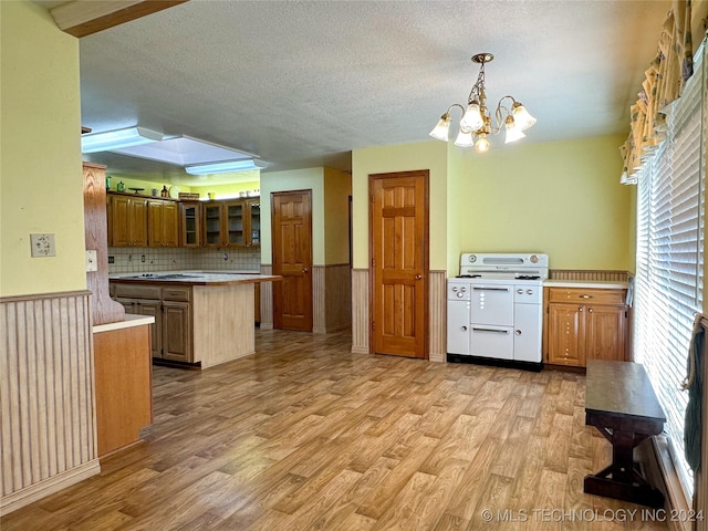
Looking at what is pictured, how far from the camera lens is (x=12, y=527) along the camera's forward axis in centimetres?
194

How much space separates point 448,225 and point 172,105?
289 centimetres

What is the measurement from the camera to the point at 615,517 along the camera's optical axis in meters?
2.03

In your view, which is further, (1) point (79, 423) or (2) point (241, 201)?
(2) point (241, 201)

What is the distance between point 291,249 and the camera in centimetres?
669

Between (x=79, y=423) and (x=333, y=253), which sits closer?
(x=79, y=423)

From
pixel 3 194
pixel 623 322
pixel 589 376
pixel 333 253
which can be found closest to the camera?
pixel 3 194

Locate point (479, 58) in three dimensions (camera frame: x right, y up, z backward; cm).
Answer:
(75, 123, -264)

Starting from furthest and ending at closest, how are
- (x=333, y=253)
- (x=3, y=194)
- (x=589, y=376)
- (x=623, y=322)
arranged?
1. (x=333, y=253)
2. (x=623, y=322)
3. (x=589, y=376)
4. (x=3, y=194)

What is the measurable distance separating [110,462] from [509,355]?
3.56 meters

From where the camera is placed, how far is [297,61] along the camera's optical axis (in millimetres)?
2707

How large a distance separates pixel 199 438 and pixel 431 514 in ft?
5.24

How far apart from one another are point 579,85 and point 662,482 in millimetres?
2502

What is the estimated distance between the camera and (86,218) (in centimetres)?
270

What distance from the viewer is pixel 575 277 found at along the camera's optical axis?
480cm

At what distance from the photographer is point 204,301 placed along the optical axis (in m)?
4.58

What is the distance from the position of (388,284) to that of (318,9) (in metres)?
3.34

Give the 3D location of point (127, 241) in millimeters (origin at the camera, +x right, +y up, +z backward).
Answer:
(-3574, 376, -7000)

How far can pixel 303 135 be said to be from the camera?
14.8 ft

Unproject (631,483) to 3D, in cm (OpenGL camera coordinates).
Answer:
(136, -107, -217)

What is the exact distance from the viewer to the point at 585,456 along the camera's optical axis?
2598 millimetres

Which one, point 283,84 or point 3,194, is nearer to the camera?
point 3,194

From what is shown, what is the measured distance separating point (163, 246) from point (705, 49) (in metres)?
7.57
